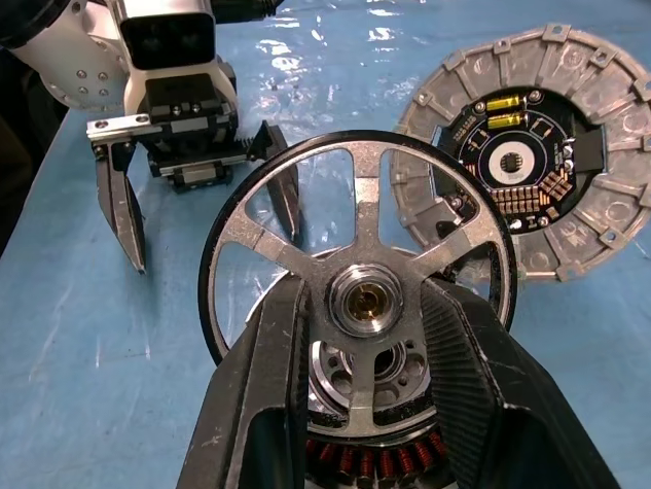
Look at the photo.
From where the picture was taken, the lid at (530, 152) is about 14.5 centimeters away.
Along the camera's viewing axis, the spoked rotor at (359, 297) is 9.6 centimeters out.
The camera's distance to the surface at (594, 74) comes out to 13.4 centimeters.
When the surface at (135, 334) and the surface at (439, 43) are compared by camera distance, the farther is the surface at (439, 43).
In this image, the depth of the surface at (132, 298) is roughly 20.9 centimeters.
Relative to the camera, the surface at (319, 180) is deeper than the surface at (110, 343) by 6.6 centimeters.
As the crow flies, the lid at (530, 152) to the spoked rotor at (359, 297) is 9.3 centimeters.
